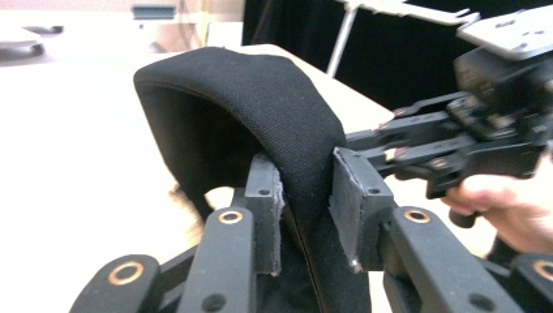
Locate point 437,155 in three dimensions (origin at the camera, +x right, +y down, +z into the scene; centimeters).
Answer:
(9.9, -0.1, 17.4)

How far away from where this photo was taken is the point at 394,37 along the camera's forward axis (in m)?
1.004

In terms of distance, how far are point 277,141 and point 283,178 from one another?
0.041 ft

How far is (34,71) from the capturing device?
404 mm

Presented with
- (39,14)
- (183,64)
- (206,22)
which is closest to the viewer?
(183,64)

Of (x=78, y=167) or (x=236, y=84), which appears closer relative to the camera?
(x=236, y=84)

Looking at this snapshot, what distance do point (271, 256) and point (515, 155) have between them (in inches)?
6.71

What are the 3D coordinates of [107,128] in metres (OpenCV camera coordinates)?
(-0.207, -0.035, 0.345)

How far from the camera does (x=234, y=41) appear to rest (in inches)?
68.41

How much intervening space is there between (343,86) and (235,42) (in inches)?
51.95

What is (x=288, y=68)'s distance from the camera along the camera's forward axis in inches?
4.95

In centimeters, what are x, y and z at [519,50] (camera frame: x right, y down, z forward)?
(13.0, -5.7, 15.1)

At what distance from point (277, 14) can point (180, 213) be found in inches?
56.78

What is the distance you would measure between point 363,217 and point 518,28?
0.563 ft

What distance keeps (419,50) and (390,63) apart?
0.361 ft

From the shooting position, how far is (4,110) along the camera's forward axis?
330 millimetres

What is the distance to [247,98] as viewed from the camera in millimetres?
95

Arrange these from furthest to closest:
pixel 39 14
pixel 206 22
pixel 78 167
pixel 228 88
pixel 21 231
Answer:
pixel 206 22, pixel 39 14, pixel 78 167, pixel 21 231, pixel 228 88

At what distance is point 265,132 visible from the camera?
9.3 centimetres

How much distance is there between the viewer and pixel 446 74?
3.049ft

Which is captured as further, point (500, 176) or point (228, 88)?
point (500, 176)

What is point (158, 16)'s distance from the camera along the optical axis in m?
1.400

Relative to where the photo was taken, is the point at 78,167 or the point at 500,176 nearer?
the point at 500,176
